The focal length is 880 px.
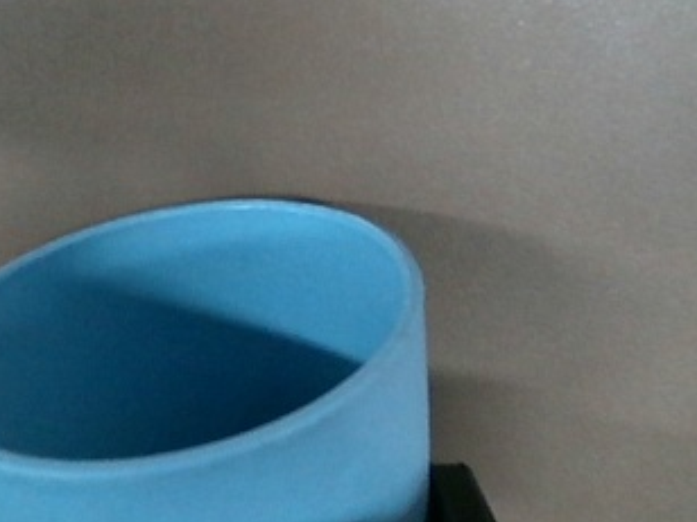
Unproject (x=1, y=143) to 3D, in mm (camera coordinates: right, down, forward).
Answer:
(-67, -23, 162)

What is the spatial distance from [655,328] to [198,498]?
3.97 inches

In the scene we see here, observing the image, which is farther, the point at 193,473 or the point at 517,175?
the point at 517,175

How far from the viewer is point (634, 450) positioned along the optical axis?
18.2 centimetres

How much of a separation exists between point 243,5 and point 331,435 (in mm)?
80

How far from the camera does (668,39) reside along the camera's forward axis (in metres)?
0.155

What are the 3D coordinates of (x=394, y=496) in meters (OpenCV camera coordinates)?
(0.006, 0.033, 0.130)

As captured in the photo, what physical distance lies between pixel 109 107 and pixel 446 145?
0.207 ft

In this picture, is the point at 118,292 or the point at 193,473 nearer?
the point at 193,473

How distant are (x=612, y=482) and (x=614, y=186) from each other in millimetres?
61

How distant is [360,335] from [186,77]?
5.7 centimetres

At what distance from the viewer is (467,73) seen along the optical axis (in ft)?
0.516

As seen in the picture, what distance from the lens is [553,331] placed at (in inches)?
6.83

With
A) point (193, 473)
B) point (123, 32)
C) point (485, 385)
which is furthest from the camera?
point (485, 385)

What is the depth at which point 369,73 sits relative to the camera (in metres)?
0.157

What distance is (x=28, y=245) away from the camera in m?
0.169

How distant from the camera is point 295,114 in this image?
160 millimetres

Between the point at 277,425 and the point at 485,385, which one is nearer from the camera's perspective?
the point at 277,425

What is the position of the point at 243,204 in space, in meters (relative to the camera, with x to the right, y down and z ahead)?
(-0.020, -0.011, 0.162)

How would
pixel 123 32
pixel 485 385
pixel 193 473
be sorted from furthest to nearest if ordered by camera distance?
pixel 485 385 → pixel 123 32 → pixel 193 473

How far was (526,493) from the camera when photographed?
0.609 feet

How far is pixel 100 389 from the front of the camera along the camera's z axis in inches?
6.46

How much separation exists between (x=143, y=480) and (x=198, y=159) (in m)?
0.072
